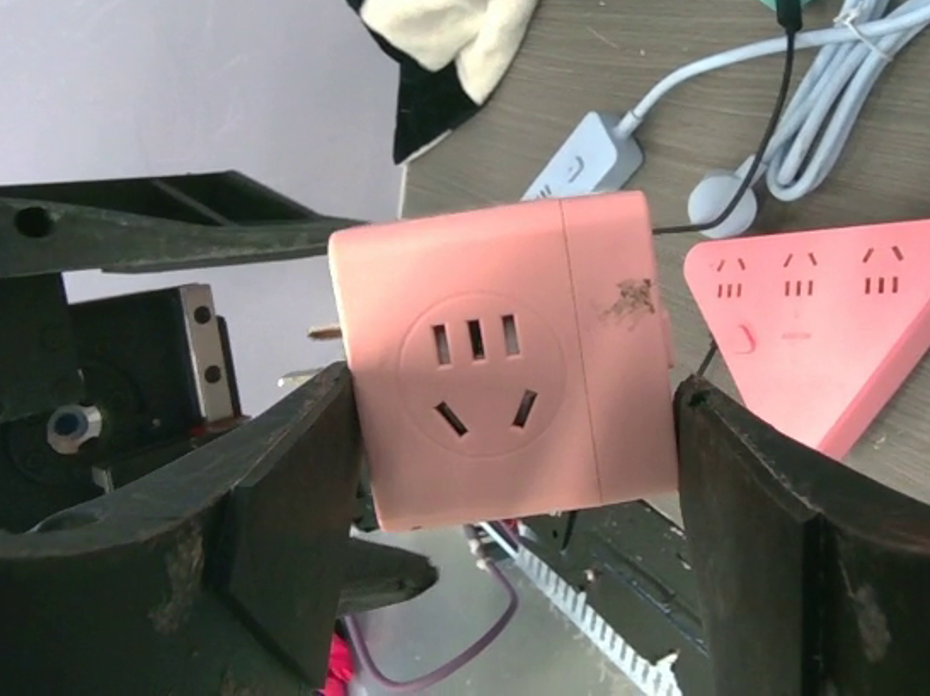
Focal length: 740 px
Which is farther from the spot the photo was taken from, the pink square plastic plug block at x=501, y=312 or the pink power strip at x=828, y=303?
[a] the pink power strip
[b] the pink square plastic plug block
[a] the pink power strip
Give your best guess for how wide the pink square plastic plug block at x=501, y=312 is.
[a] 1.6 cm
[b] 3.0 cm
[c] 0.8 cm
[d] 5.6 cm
[d] 5.6 cm
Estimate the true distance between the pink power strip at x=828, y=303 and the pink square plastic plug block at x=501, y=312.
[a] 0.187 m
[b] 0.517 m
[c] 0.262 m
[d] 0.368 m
[c] 0.262 m
